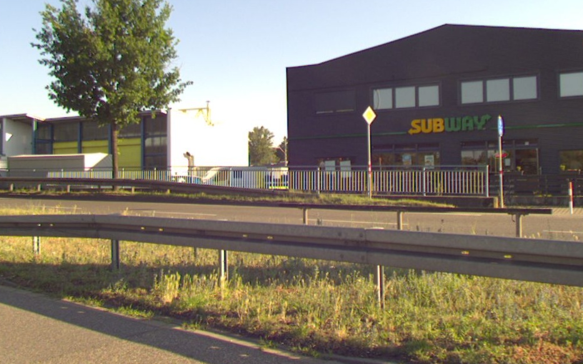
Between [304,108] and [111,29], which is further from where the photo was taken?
[304,108]

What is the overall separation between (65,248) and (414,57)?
24286 mm

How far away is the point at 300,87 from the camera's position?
112 ft

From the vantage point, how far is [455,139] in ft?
99.7

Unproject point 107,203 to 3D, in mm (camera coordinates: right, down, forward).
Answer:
(-7521, 863, 25296)

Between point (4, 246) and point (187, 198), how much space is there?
1321 centimetres

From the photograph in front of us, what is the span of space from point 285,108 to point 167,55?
885 cm

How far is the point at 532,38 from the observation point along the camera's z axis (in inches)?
1131

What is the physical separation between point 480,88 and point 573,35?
14.9 feet

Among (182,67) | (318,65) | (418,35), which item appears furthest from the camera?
(318,65)

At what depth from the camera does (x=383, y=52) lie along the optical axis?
105ft

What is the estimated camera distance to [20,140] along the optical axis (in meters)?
49.0

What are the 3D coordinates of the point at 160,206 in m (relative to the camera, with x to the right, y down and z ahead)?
(-5.02, 0.89, 23.72)

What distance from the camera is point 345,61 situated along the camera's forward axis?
1295 inches

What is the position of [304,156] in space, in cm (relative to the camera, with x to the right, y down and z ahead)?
(69, -137, 3409)

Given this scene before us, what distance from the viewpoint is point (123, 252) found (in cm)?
1001

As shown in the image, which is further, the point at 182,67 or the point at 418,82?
the point at 418,82

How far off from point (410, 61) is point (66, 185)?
17.6 m

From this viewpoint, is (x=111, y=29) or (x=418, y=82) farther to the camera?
(x=418, y=82)

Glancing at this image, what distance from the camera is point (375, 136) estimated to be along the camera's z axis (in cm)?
3211

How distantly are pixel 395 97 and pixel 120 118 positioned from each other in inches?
543

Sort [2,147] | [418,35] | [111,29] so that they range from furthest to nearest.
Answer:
[2,147]
[418,35]
[111,29]

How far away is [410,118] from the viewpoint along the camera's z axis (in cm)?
3137
